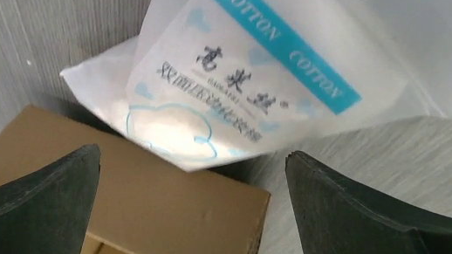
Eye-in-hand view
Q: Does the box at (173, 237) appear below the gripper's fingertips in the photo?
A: yes
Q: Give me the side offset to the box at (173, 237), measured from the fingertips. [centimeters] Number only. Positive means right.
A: -1.1
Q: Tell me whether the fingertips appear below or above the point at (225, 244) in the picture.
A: above
